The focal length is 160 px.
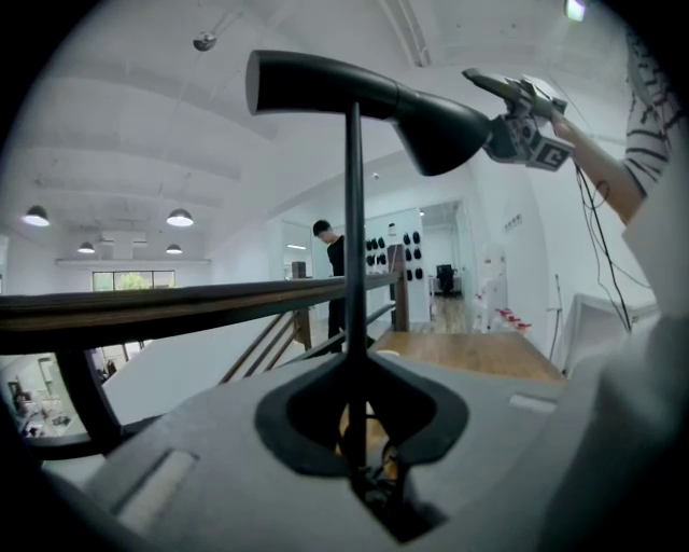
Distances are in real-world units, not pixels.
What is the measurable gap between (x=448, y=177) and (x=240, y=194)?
4.636 metres

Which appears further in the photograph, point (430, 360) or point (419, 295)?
point (419, 295)

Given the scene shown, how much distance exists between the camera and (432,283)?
4.638 m

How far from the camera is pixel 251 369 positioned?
56.91 inches

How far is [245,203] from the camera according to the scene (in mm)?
2982

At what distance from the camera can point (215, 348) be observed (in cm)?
128.3

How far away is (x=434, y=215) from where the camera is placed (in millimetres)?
4054

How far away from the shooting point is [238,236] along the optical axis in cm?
354.8

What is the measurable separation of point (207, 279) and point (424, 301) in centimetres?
701.9

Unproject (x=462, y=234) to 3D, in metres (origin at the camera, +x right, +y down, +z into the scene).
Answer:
(2.748, -0.953, 3.474)

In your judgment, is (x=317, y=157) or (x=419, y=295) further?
(x=419, y=295)

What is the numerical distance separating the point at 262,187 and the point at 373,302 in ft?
11.216

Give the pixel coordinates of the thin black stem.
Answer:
(353, 236)

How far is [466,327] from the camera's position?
285.4 cm

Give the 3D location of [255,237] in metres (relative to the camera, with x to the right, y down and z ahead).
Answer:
(-2.023, -0.764, 3.157)

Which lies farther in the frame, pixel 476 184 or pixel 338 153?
pixel 476 184

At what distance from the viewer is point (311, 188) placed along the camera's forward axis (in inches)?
77.73

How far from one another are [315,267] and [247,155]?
301.3cm
